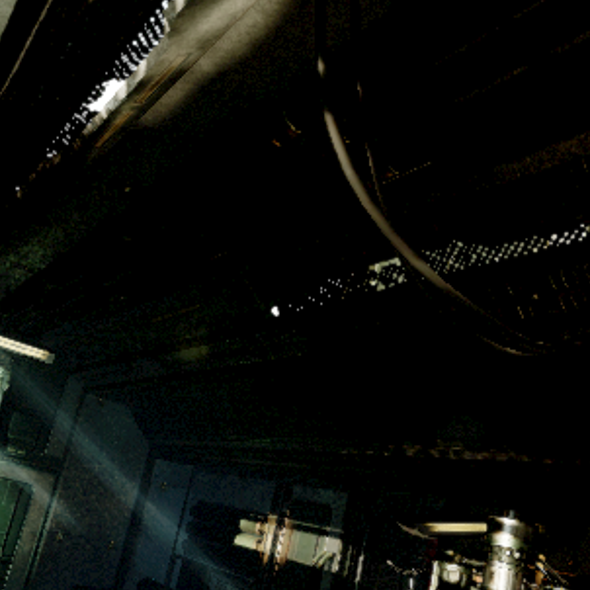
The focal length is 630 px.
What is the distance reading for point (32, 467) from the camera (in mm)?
11429

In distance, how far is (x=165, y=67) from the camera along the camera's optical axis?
11.8 feet

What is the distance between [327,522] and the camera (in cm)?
930

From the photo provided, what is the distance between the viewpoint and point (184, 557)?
39.9 ft

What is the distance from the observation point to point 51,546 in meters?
11.3

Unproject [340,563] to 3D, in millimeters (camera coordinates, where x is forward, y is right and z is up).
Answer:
(8733, 676, -4011)

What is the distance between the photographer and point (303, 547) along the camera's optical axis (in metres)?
9.49

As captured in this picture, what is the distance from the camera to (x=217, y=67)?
3.67 meters

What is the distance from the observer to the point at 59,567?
37.2ft

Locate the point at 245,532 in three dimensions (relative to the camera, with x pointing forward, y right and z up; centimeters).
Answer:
(1122, -94, -452)

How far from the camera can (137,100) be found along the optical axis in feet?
13.0

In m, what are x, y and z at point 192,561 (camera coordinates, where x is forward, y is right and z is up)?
(11.86, -2.05, -5.39)
